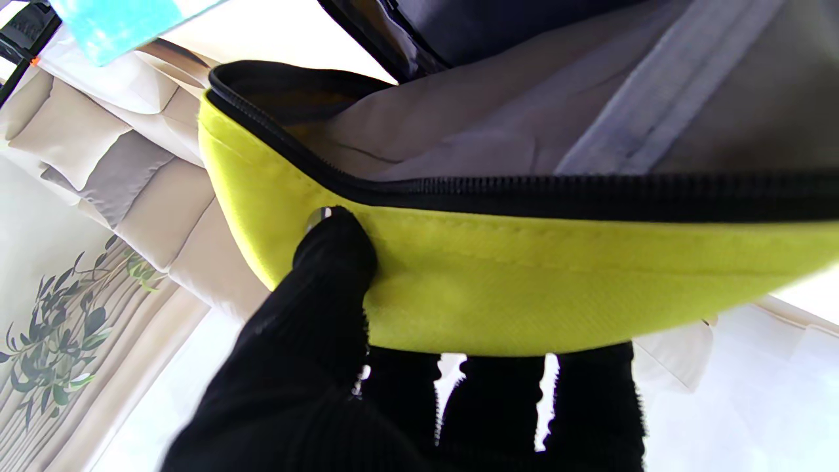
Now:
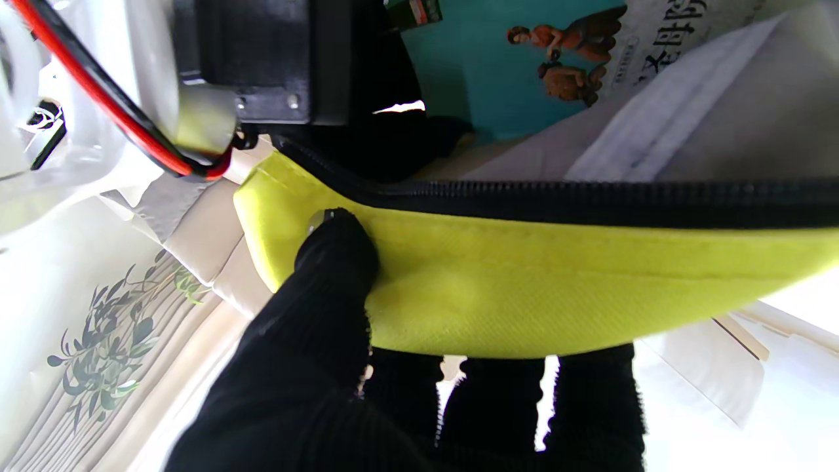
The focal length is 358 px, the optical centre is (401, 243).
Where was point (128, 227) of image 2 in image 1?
[75, 212]
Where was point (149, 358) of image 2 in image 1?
[103, 350]
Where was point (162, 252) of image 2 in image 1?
[113, 237]
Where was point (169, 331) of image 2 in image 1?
[123, 321]
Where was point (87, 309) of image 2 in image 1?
[33, 301]
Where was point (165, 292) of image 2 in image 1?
[117, 280]
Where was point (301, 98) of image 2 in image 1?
moved
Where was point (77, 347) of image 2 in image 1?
[24, 342]
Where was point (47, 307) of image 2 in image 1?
out of view
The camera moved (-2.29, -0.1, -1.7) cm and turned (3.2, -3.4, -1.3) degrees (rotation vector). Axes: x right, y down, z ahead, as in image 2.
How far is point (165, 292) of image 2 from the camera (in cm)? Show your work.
Match in image 1: (117, 280)
Lens distortion: small
With the camera's turn undone = (117, 280) rotated by (-3.2, 3.4, 1.3) degrees = (147, 292)
Parallax in x = 147 - 165 = -18 px
Pixels from centre = 147 - 401 = -254 px
Depth = (focal length * move right - pixels from centre * move ahead) / parallax = (358 * (-2.29) - (-254) * (-1.7)) / (-18) = (-819.82 - 431.8) / (-18) = -1251.62 / (-18) = 69.5 cm
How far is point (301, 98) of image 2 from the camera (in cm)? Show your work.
Match in image 1: it moved, so can't triangulate
Estimated depth ≈ 10.2 cm
